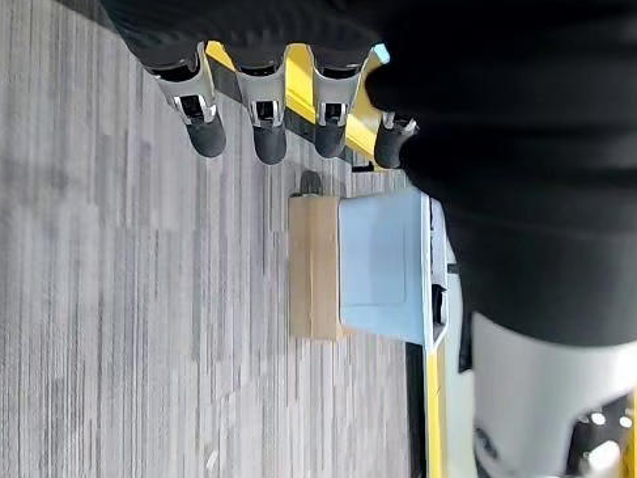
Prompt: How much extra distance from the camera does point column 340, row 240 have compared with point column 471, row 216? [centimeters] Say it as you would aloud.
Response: One hundred three centimetres

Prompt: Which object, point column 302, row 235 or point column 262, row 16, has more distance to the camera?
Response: Point column 302, row 235

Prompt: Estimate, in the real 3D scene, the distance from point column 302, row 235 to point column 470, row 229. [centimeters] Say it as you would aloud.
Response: One hundred five centimetres

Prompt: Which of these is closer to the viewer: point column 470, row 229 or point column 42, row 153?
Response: Point column 470, row 229

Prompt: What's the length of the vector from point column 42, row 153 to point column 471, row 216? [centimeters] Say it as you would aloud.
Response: Sixty-three centimetres

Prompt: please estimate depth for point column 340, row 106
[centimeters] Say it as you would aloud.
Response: Sixteen centimetres

